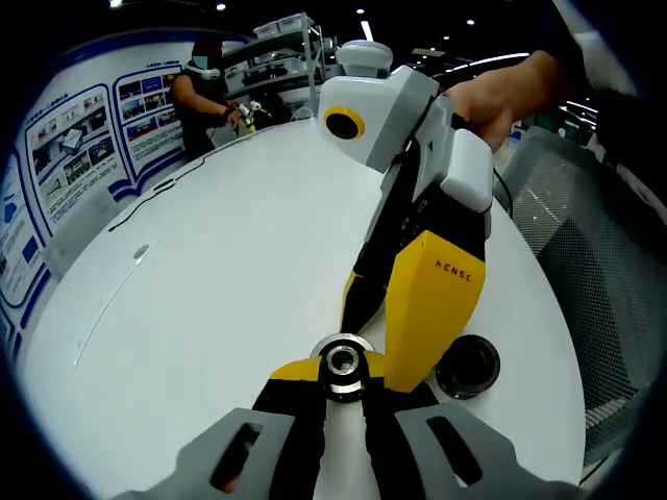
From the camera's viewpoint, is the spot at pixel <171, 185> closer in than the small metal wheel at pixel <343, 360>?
No
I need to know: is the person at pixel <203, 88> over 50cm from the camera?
Yes
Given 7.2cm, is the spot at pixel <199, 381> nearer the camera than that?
No
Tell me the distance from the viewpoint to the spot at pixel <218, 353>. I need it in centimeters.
14.6cm
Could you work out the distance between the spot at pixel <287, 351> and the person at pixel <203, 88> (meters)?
1.502m
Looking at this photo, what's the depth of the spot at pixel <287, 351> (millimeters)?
147mm
